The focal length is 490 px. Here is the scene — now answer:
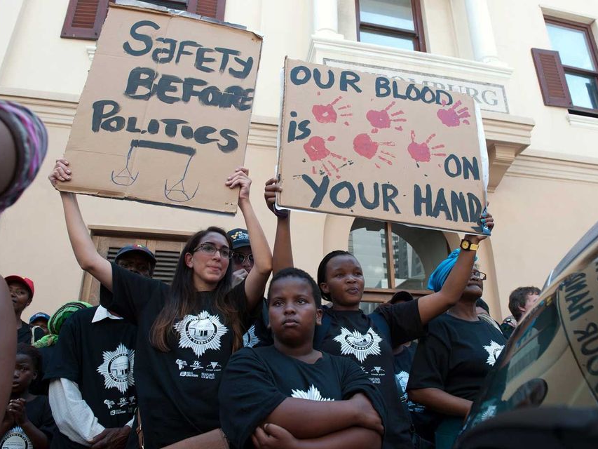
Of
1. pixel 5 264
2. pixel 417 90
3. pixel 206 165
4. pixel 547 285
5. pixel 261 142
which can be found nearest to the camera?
pixel 547 285

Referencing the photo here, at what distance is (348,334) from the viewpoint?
219cm

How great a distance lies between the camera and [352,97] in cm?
280

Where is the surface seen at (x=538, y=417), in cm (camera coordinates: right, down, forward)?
(30, 24, 61)

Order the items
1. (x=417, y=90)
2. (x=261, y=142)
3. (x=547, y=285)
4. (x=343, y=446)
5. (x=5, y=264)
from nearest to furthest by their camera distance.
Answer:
(x=547, y=285) < (x=343, y=446) < (x=417, y=90) < (x=5, y=264) < (x=261, y=142)

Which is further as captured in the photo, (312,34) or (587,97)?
(587,97)

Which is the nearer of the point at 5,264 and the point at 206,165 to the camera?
the point at 206,165

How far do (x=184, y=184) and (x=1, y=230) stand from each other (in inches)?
126

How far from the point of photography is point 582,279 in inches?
36.5

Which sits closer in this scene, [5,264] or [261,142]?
[5,264]

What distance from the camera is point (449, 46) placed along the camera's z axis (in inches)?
270

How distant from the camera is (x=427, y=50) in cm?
686

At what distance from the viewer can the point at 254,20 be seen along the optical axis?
6.25 meters

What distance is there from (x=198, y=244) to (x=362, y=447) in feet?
3.97

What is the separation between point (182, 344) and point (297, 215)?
3.33 meters

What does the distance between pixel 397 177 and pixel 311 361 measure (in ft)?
3.78

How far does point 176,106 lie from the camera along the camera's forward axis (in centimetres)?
252

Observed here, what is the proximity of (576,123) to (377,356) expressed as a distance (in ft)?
19.4

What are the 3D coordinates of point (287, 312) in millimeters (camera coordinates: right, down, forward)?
(-47, 351, 1947)

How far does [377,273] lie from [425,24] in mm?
3880

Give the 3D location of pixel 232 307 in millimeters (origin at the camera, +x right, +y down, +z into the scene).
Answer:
(-295, 368, 2168)

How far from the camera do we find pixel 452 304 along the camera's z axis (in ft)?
7.64

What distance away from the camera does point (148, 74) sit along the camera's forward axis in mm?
2586
